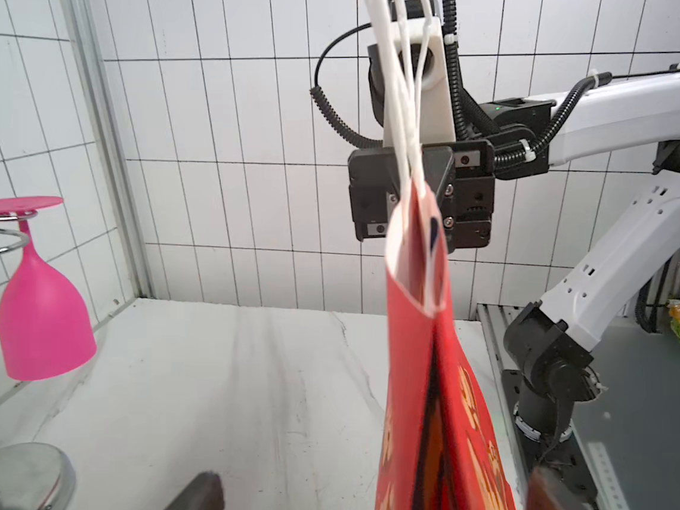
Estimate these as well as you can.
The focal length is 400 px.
Based on this photo, what's the distance between pixel <193, 63> and pixel <207, 76> in mm? Roughly is fine. Tell me briefly.
Answer: Best guess: 29mm.
Tell me how much more distant pixel <193, 63> is than pixel <631, 490>. Use mm. Roughly is fine. Tell me briefly.
Answer: 283mm.
How far away from the viewer does pixel <145, 232> sit in mm? Roughly is fine. Tell me briefly.
Answer: I'd estimate 847mm.
For this image, is the camera closer to pixel <399, 364> or not, when compared with pixel <207, 76>?
Answer: Yes.
Could you estimate how far pixel <439, 95> is from the camera in mm? Roughly is fine. Tell me briefly.
Answer: About 251mm from the camera.
camera to pixel <239, 170> distance pls
Use mm. Roughly is fine. Tell me briefly.
Answer: It's roughly 761mm from the lens.
Between pixel <239, 170> and pixel <631, 490>, how far is it in mm? Roughly is fine. Tell me briefly.
Answer: Roughly 719mm in a straight line.
